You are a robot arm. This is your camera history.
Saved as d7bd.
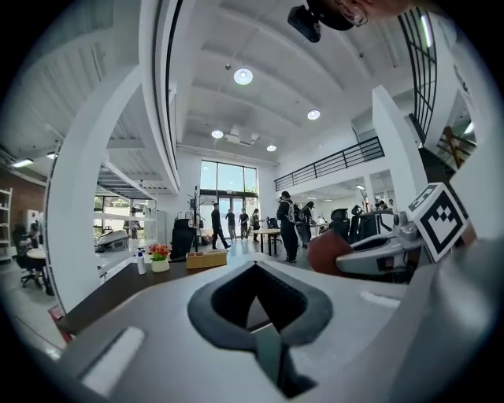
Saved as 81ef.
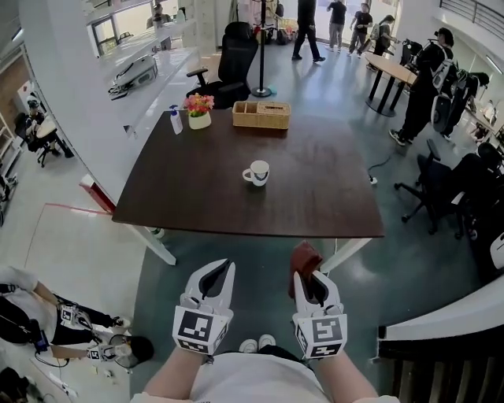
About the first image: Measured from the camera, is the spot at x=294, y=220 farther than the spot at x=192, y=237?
yes

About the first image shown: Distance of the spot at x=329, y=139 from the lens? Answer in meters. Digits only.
4.22

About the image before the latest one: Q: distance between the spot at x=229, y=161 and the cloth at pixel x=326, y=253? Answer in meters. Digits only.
6.83

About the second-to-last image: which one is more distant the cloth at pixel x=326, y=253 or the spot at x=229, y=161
spot at x=229, y=161

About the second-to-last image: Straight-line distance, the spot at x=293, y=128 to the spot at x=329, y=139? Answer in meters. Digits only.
1.77

